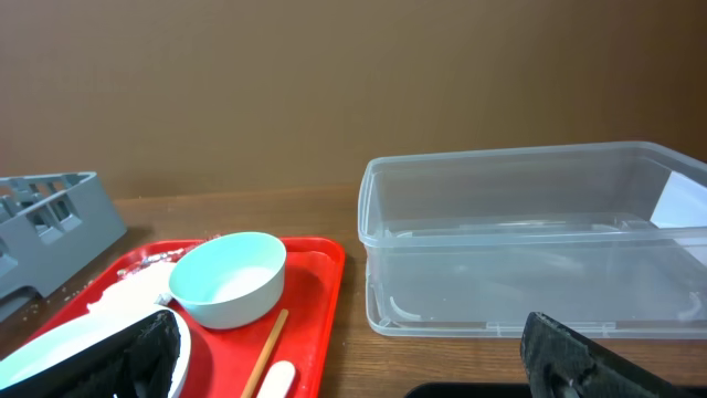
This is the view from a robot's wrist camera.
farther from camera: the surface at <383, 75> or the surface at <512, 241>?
surface at <383, 75>
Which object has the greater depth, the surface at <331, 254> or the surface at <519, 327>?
surface at <331, 254>
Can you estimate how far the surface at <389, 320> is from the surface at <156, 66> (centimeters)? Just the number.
53.3
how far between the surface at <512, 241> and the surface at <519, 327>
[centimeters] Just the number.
9.8
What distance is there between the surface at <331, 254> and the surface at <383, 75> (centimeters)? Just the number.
28.3
